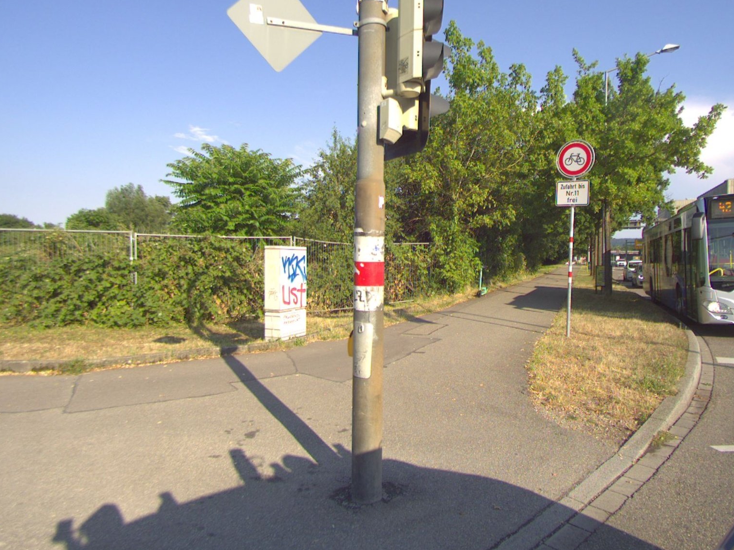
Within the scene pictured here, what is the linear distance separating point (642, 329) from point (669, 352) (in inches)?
100

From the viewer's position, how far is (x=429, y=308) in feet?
42.0

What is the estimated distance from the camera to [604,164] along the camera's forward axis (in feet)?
50.6

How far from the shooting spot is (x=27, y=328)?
347 inches

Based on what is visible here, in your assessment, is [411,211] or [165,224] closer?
[165,224]

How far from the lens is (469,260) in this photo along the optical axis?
1844 cm

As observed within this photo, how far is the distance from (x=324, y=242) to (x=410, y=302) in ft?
12.4

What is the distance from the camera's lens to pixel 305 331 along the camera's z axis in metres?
8.13

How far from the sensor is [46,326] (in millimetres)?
9448

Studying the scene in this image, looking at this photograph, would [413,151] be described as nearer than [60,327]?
Yes

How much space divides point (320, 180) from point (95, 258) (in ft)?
18.9

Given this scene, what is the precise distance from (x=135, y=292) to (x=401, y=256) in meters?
8.38

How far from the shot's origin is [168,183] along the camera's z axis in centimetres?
1220

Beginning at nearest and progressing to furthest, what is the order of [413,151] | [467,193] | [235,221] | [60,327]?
[413,151]
[60,327]
[235,221]
[467,193]

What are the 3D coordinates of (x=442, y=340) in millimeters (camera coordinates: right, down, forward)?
(1303, 1089, 8217)

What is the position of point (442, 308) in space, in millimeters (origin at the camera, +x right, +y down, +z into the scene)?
(2087, 890, 13201)

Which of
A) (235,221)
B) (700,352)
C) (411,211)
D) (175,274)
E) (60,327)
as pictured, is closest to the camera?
(700,352)

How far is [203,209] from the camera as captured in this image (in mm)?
12305

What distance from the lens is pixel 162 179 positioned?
1213 centimetres

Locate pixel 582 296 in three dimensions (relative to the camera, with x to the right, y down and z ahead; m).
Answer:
(7.93, 0.77, 17.39)

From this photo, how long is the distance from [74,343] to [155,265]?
2659 millimetres

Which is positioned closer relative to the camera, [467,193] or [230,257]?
[230,257]

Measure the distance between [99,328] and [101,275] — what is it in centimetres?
163
